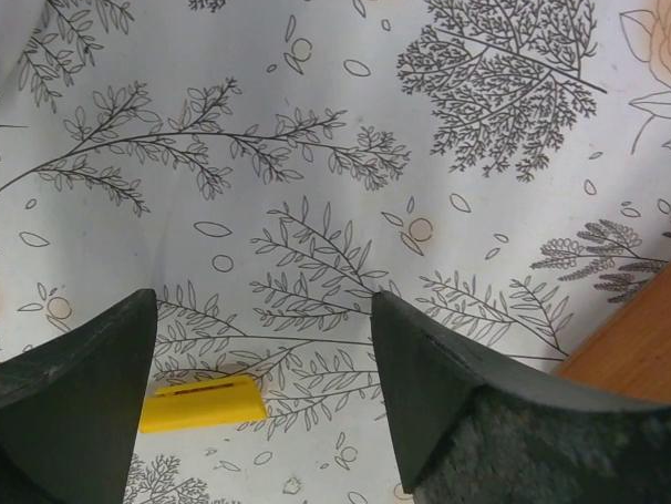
Question: The distance from the gripper fingertips to the yellow pen cap is what?
Answer: Approx. 3.6 centimetres

